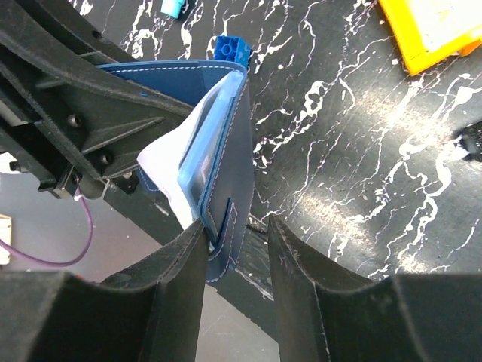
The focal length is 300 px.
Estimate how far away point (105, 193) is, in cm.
53.7
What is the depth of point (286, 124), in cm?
39.5
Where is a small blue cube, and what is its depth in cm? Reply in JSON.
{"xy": [231, 48], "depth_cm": 37.2}
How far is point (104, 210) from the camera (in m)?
0.54
